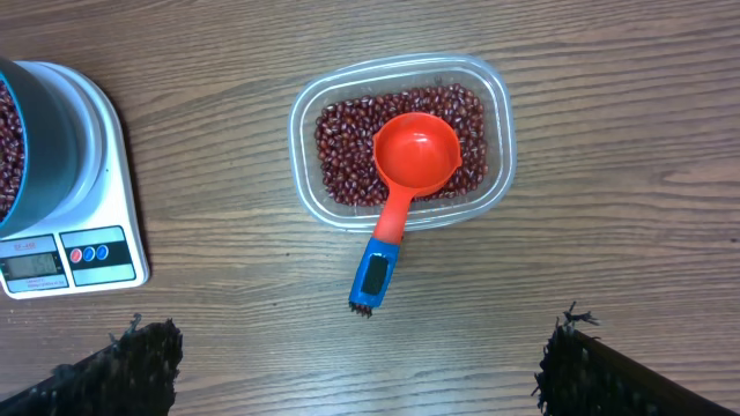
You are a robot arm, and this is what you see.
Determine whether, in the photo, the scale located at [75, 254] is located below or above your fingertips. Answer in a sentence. The scale located at [75, 254] appears above the fingertips in the photo.
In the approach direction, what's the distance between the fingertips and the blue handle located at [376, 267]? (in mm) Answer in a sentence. Counting only the direction the gripper points, the blue handle located at [376, 267] is ahead of the jaw tips by 144 millimeters.
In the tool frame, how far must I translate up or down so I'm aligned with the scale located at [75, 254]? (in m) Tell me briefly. Move 0.122 meters down.
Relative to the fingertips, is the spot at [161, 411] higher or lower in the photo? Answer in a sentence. In the photo, the spot at [161, 411] appears lower than the fingertips.
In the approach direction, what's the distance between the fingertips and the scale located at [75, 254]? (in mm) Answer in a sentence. Counting only the direction the gripper points, the scale located at [75, 254] is ahead of the jaw tips by 235 millimeters.
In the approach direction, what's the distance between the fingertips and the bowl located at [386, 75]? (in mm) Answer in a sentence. Counting only the direction the gripper points, the bowl located at [386, 75] is ahead of the jaw tips by 214 millimeters.
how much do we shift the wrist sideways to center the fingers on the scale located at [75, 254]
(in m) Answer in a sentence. The horizontal offset in the image from the tool tip to the scale located at [75, 254] is 0.284 meters left.
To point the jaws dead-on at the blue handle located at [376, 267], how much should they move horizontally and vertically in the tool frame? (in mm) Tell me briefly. It's 6 millimeters right and 73 millimeters down.
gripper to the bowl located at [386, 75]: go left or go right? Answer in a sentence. In the photo, the bowl located at [386, 75] is found to the right of the gripper.
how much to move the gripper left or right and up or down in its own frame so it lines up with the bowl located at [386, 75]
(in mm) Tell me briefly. Shift 13 millimeters right and 45 millimeters up.
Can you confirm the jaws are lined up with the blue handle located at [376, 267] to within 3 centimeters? nope
